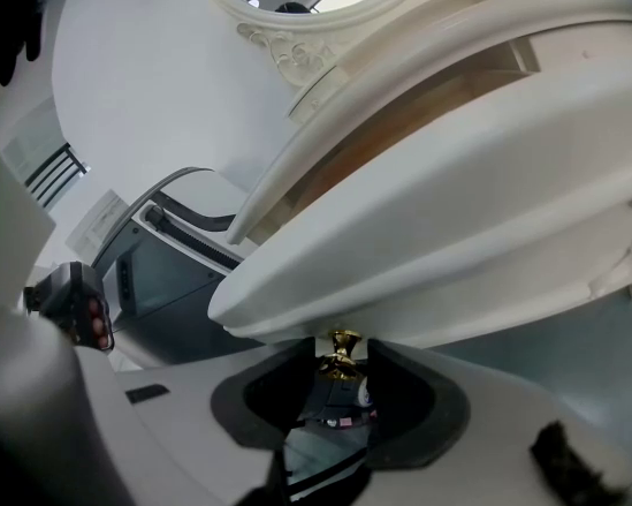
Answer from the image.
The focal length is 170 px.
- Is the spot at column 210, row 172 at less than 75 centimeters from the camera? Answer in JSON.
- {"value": true}
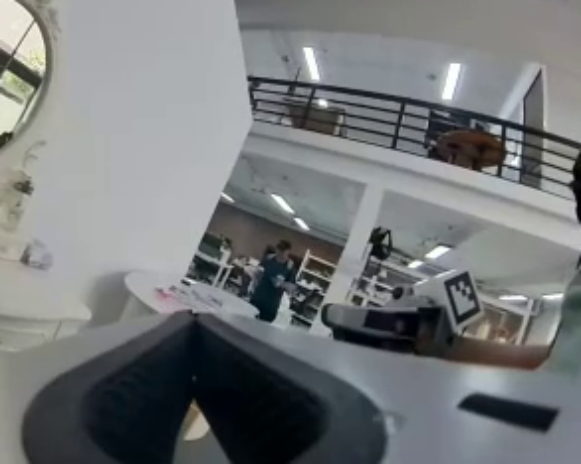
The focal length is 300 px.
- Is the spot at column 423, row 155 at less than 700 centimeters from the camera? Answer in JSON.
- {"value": true}
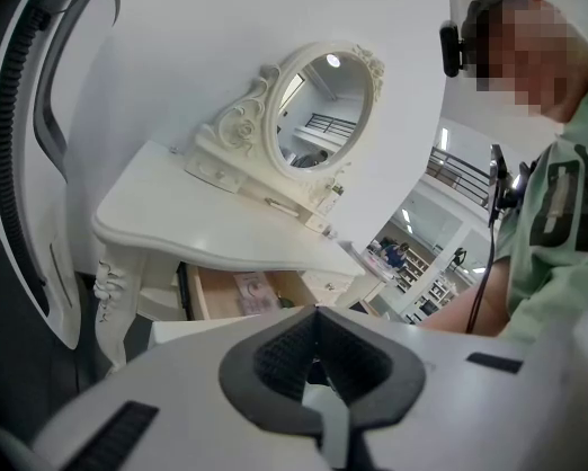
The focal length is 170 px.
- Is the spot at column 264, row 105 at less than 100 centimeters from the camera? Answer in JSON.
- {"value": true}
